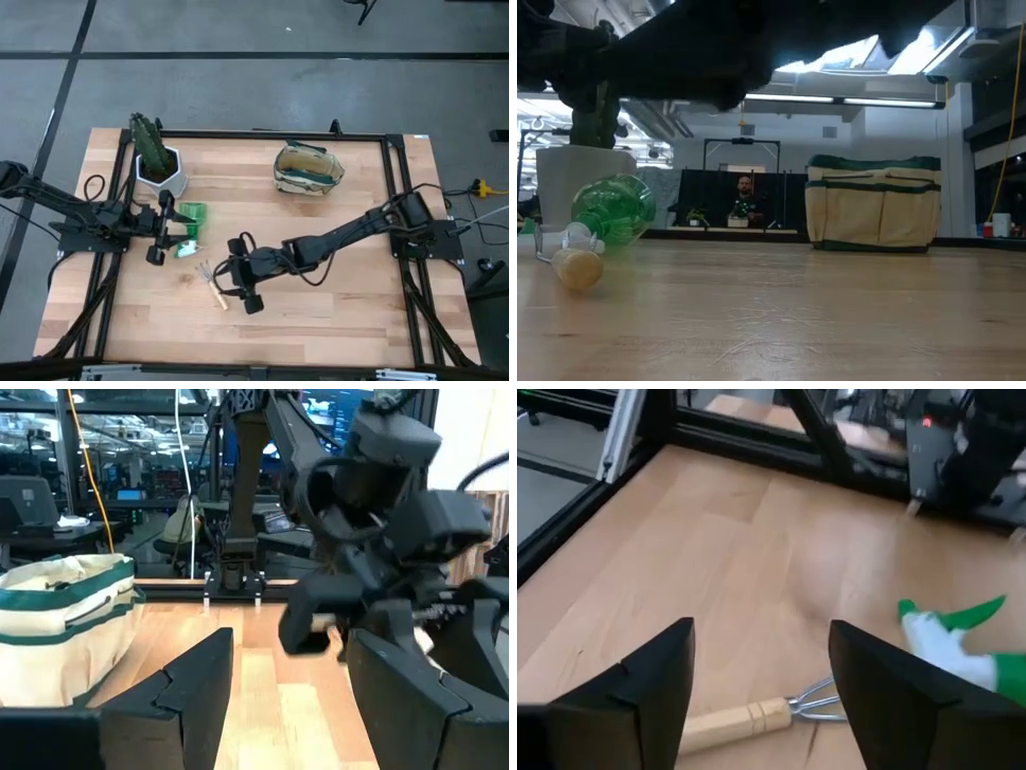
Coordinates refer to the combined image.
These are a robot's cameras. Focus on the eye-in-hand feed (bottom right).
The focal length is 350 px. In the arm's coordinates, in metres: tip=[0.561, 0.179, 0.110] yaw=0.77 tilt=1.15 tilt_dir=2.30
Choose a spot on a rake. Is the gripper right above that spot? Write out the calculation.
Rake: at (750, 717)
Going straight down, the gripper lands at: (735, 759)
Offset right in the image ≈ 0.008 m
Offset up in the image ≈ 0.019 m
Image right, in the arm's axes = (cos(yaw), sin(yaw)) = (cos(0.77), sin(0.77)) = (0.718, 0.696)
Image up, in the arm's axes = (-sin(yaw), cos(yaw)) = (-0.696, 0.718)
Move = offset right * image right + offset up * image up = 0.008 * (0.718, 0.696) + 0.019 * (-0.696, 0.718) = (-0.007, 0.019) m
Target = tip + move = (0.561, 0.179) + (-0.007, 0.019) = (0.554, 0.198) m
Length of the move = sqrt((-0.007)^2 + 0.019^2) = 0.02025 m
Lined up (within 0.02 m)? 0.02025 >= 0.02, so no
